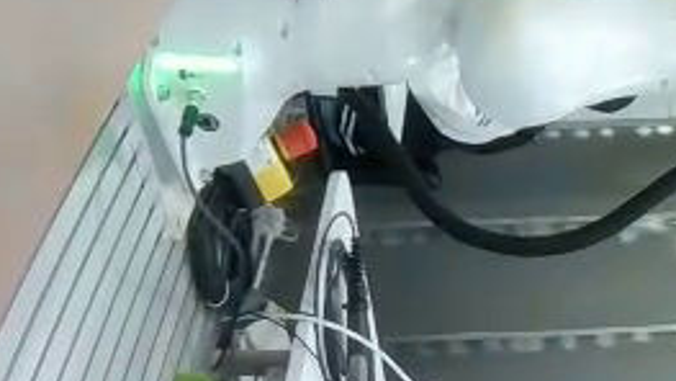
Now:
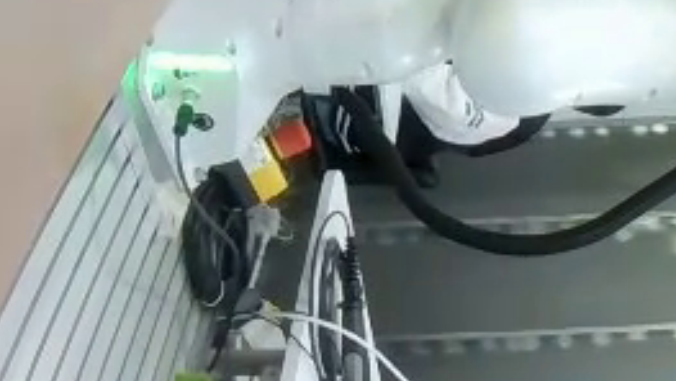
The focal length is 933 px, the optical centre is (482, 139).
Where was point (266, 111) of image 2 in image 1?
[271, 112]
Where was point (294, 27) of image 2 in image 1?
[299, 28]
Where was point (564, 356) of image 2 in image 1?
[568, 357]
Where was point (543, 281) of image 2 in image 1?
[548, 282]
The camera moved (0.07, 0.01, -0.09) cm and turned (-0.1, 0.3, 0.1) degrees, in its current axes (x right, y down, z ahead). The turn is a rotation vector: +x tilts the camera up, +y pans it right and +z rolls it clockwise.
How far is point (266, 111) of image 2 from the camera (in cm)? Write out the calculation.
Match in image 1: (271, 112)
Lens distortion: small
Without the rotation = (271, 112) rotated by (0.1, -0.3, -0.1) degrees = (266, 111)
Disparity in x = 266 - 266 = 0 px, too small to triangulate
Estimated depth ~ 86.2 cm
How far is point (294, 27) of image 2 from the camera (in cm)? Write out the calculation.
Match in image 1: (299, 28)
Lens distortion: small
Without the rotation = (299, 28) rotated by (0.1, -0.3, -0.1) degrees = (294, 27)
Disparity in x = 294 - 294 = 0 px, too small to triangulate
Estimated depth ~ 80.8 cm
